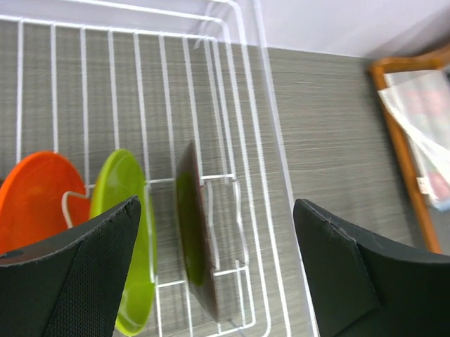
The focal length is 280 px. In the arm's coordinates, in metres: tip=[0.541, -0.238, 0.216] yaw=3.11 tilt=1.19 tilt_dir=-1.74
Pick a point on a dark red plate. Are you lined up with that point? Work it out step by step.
Dark red plate: at (194, 239)
Where the gripper would land if it went straight down: (197, 214)
Error right in the picture ≈ 0.001 m
Error up in the picture ≈ -0.016 m
Picture right, in the arm's axes = (cos(yaw), sin(yaw)) = (cos(3.11), sin(3.11)) = (-1.000, 0.032)
Picture up, in the arm's axes = (-sin(yaw), cos(yaw)) = (-0.032, -1.000)
Move = error right · picture right + error up · picture up = 0.001 · (-1.000, 0.032) + (-0.016) · (-0.032, -1.000) = (0.000, 0.016) m
New position = tip + move = (0.541, -0.238) + (0.000, 0.016) = (0.541, -0.222) m
Distance to move = √(0.000² + 0.016²) = 0.016 m
Lined up (within 0.02 m)? 0.016 < 0.02, so yes
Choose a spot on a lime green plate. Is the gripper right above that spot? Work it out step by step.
Lime green plate: at (142, 270)
Where the gripper would land if it went straight down: (197, 214)
Error right in the picture ≈ -0.028 m
Error up in the picture ≈ -0.040 m
Picture right, in the arm's axes = (cos(yaw), sin(yaw)) = (cos(3.11), sin(3.11)) = (-1.000, 0.032)
Picture up, in the arm's axes = (-sin(yaw), cos(yaw)) = (-0.032, -1.000)
Move = error right · picture right + error up · picture up = -0.028 · (-1.000, 0.032) + (-0.040) · (-0.032, -1.000) = (0.029, 0.039) m
New position = tip + move = (0.541, -0.238) + (0.029, 0.039) = (0.570, -0.199) m
Distance to move = √(0.029² + 0.039²) = 0.049 m
Lined up (within 0.02 m)? 0.049 ≥ 0.02, so no
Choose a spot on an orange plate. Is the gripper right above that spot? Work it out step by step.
Orange plate: at (35, 196)
Where the gripper would land if it went straight down: (197, 214)
Error right in the picture ≈ -0.112 m
Error up in the picture ≈ 0.014 m
Picture right, in the arm's axes = (cos(yaw), sin(yaw)) = (cos(3.11), sin(3.11)) = (-1.000, 0.032)
Picture up, in the arm's axes = (-sin(yaw), cos(yaw)) = (-0.032, -1.000)
Move = error right · picture right + error up · picture up = -0.112 · (-1.000, 0.032) + 0.014 · (-0.032, -1.000) = (0.112, -0.018) m
New position = tip + move = (0.541, -0.238) + (0.112, -0.018) = (0.653, -0.256) m
Distance to move = √(0.112² + (-0.018)²) = 0.113 m
Lined up (within 0.02 m)? 0.113 ≥ 0.02, so no
